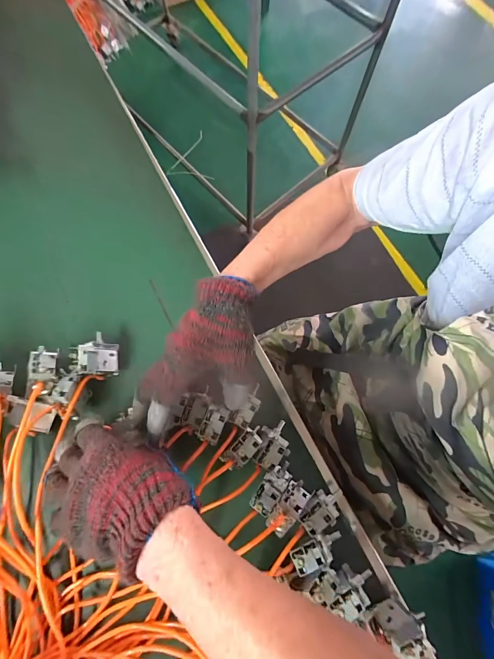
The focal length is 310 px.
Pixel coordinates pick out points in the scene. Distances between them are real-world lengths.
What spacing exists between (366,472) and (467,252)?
30.5cm

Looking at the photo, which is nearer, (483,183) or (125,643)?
(483,183)

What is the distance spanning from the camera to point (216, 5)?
1.88m

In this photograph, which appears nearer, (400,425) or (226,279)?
(226,279)

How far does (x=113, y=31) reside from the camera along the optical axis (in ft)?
3.74

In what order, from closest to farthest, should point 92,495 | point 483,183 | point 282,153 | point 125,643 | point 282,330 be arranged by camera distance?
1. point 483,183
2. point 92,495
3. point 125,643
4. point 282,330
5. point 282,153

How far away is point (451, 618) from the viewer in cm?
85.4

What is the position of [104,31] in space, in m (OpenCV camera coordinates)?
(-0.509, -1.069, 1.128)

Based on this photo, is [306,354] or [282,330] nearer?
[306,354]

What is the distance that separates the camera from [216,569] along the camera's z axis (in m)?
0.22

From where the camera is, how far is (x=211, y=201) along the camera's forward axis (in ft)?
4.14

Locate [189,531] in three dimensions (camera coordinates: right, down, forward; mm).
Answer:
(-43, 151, 235)

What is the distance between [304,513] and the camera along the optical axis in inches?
12.89

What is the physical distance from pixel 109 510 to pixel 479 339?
31.4cm

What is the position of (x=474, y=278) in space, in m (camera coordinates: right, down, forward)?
(0.184, -0.042, 0.255)

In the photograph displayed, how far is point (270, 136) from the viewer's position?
4.757ft

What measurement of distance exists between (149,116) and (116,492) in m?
2.25

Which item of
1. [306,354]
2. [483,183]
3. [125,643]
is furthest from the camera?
[306,354]

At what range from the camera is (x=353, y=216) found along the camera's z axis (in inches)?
14.91

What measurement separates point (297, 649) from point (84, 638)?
252mm

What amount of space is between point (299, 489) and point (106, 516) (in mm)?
193

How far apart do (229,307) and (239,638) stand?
250mm

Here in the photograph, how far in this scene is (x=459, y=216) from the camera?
0.26 m
